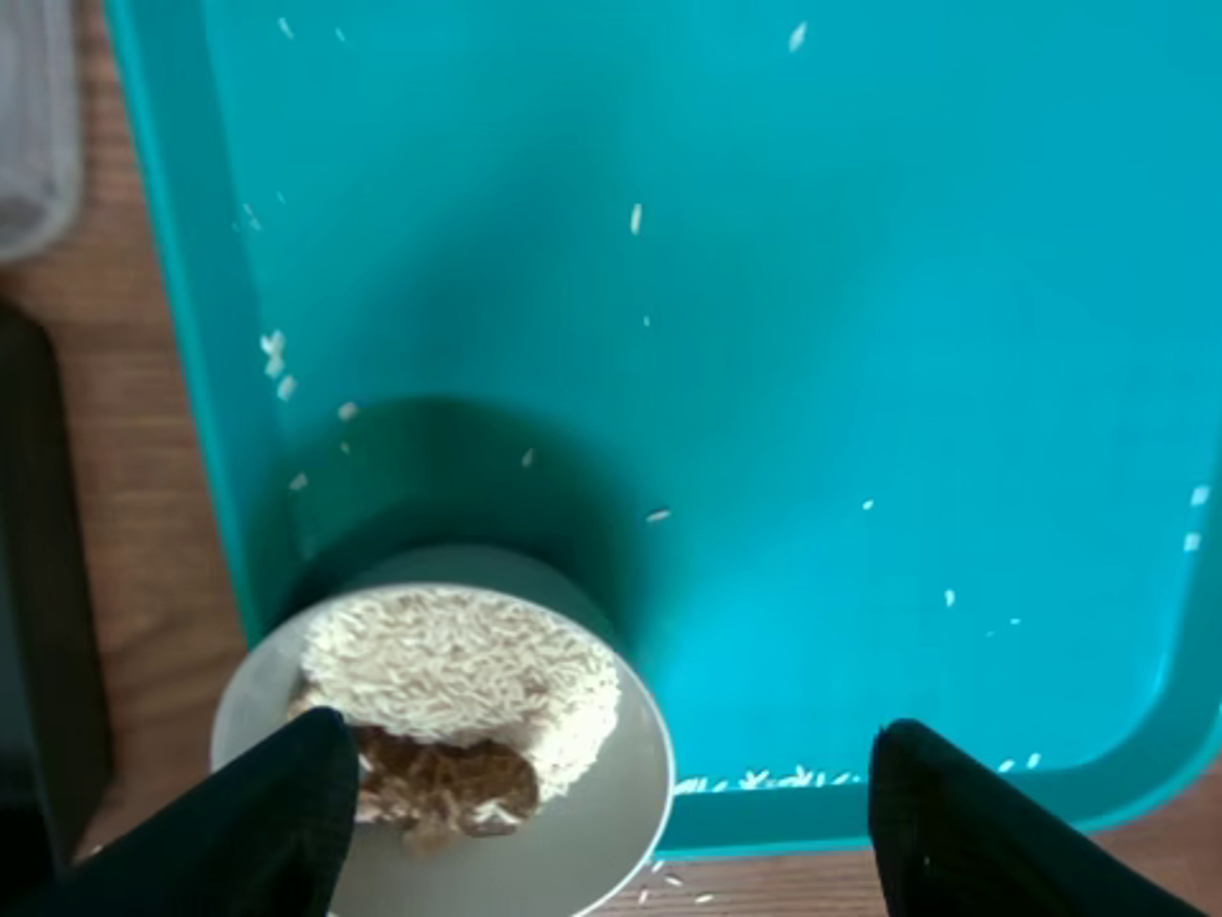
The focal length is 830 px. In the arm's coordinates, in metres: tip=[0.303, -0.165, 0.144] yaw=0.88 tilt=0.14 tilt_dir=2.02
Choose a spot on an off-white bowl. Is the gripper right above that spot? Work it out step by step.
Off-white bowl: at (548, 869)
Going straight down, the gripper lands at: (582, 415)
Gap right in the picture ≈ -0.012 m
Gap up in the picture ≈ -0.135 m
Picture right, in the arm's axes = (cos(yaw), sin(yaw)) = (cos(0.88), sin(0.88)) = (0.637, 0.771)
Picture up, in the arm's axes = (-sin(yaw), cos(yaw)) = (-0.771, 0.637)
Move = gap right × picture right + gap up × picture up = -0.012 × (0.637, 0.771) + (-0.135) × (-0.771, 0.637) = (0.096, -0.095) m
Target = tip + move = (0.303, -0.165) + (0.096, -0.095) = (0.399, -0.260) m
Distance to move = √(0.096² + (-0.095)²) = 0.135 m
Lined up (within 0.02 m)? 0.135 ≥ 0.02, so no
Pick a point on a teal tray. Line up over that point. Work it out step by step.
Teal tray: at (945, 345)
Going straight down, the gripper lands at: (582, 415)
Gap right in the picture ≈ 0.101 m
Gap up in the picture ≈ 0.020 m
Picture right, in the arm's axes = (cos(yaw), sin(yaw)) = (cos(0.88), sin(0.88)) = (0.637, 0.771)
Picture up, in the arm's axes = (-sin(yaw), cos(yaw)) = (-0.771, 0.637)
Move = gap right × picture right + gap up × picture up = 0.101 × (0.637, 0.771) + 0.020 × (-0.771, 0.637) = (0.049, 0.091) m
Target = tip + move = (0.303, -0.165) + (0.049, 0.091) = (0.352, -0.074) m
Distance to move = √(0.049² + 0.091²) = 0.103 m
Lined up to begin with (within 0.02 m)? 0.103 ≥ 0.02, so no
